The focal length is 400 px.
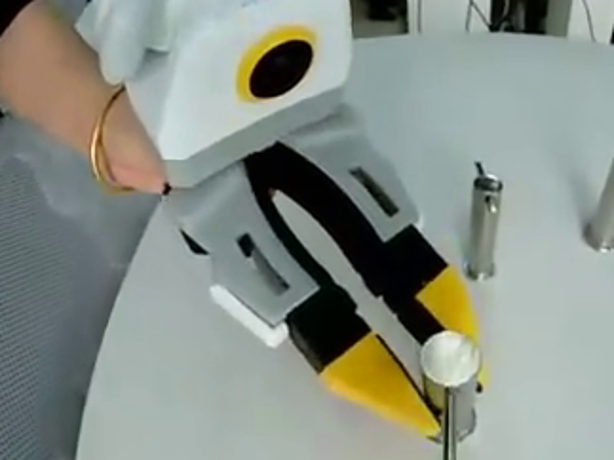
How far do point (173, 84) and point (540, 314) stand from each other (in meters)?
0.192

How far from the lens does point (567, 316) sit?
17.2 centimetres

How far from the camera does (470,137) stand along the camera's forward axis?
0.982 feet

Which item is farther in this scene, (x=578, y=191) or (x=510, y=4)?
(x=510, y=4)

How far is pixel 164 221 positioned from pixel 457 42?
1.331 feet

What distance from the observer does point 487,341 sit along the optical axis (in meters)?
0.176

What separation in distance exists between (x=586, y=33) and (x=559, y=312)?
6.870 feet

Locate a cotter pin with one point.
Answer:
[445,455]

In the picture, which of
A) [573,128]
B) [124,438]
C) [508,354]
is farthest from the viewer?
[573,128]

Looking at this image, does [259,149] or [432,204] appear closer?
[259,149]

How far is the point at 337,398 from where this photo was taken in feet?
0.584

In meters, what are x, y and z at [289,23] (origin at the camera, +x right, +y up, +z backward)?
(-0.009, 0.058, -0.103)

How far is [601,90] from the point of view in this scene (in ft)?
1.093

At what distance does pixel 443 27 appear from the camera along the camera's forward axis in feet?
5.818

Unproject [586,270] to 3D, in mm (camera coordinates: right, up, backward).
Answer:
(155, -17, -187)

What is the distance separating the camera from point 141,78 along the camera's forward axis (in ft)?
0.402

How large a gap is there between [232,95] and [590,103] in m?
0.364

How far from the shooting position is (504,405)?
15.1cm
